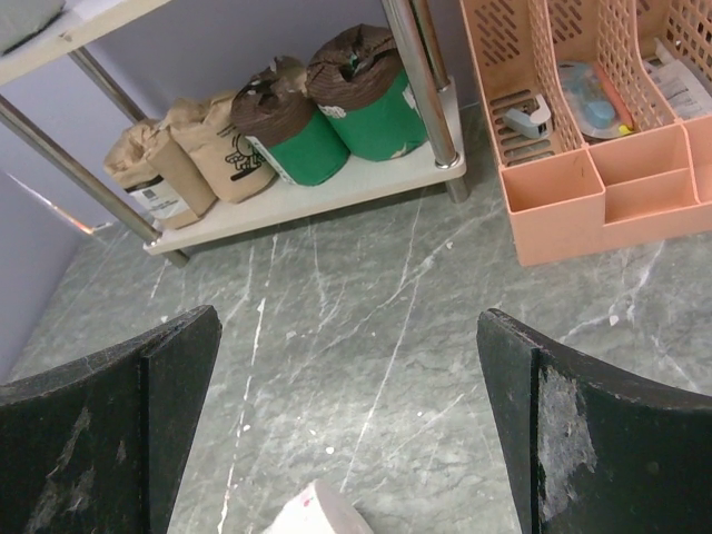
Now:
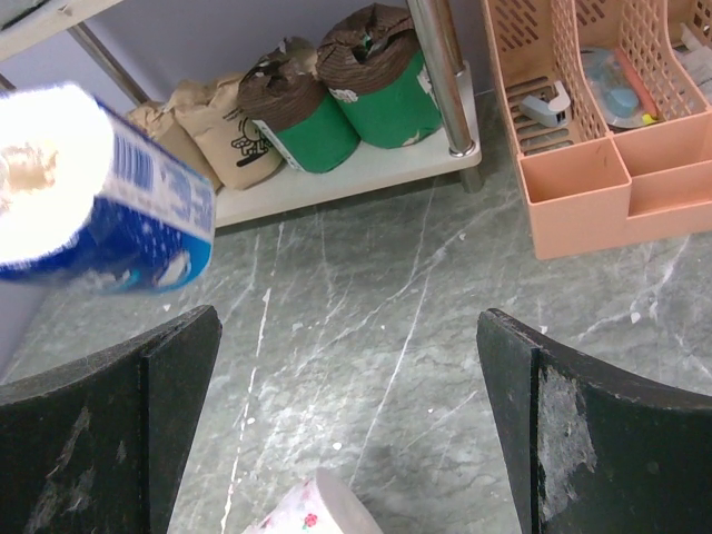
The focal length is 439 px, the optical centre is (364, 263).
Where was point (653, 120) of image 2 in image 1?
[629, 131]
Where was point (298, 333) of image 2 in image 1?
[292, 341]
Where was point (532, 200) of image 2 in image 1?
[512, 209]
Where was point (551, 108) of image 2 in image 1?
[532, 120]
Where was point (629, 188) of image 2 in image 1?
[603, 197]
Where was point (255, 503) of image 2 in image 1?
[250, 508]
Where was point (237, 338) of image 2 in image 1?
[233, 348]
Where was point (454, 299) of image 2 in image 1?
[442, 306]
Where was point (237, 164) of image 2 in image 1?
[231, 178]
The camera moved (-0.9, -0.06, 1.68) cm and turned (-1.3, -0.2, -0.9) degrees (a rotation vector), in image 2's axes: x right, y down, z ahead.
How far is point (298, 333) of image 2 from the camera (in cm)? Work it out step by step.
Match in image 1: (292, 341)
Lens distortion: small
Without the rotation = (292, 341) rotated by (1.3, 0.2, 0.9) degrees = (293, 330)
Disparity in x = 293 − 298 = -5 px, too small to triangulate
Depth ≈ 52.3 cm
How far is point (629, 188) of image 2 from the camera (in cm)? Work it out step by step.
Match in image 1: (603, 197)
Lens distortion: small
Without the rotation = (603, 197) rotated by (1.3, 0.2, 0.9) degrees = (607, 190)
Disparity in x = 607 − 629 = -22 px
Pixels from centre = 607 − 364 = 243 px
Depth = (focal length × move right − pixels from centre × move ahead) ÷ disparity = (439 × (-0.9) − 243 × 1.68) ÷ (-22) = (-395.1 − 408.24) ÷ (-22) = -803.34 ÷ (-22) = 36.5 cm
